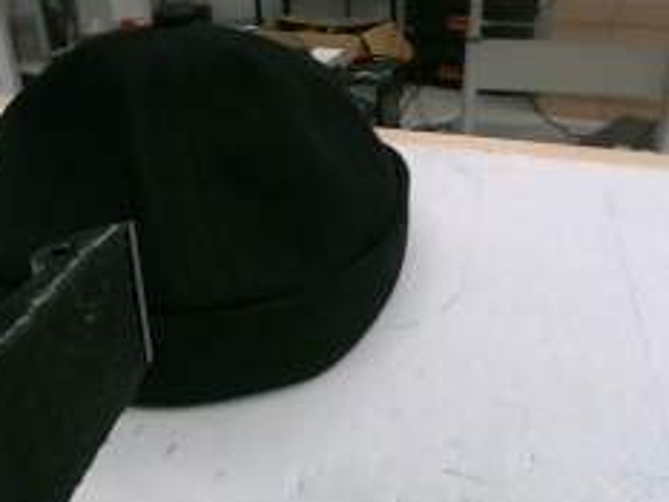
Operator: Pixel x=271, y=305 to pixel x=343, y=7, how far? [inches] Just the number.
Robot: 132
Operator: If you measured straight from pixel x=483, y=230 to pixel x=366, y=446 with a ruler, what would you get? [inches] Just the number.
Robot: 6
Operator: Quick check: how far is pixel x=503, y=24 from pixel x=153, y=205? [inches] Just the number.
Robot: 107
Operator: What's the camera's distance to pixel x=503, y=24? [inches] Just the number.
Robot: 103
Operator: Which is further off, pixel x=47, y=405 or pixel x=153, y=205?
Robot: pixel x=153, y=205
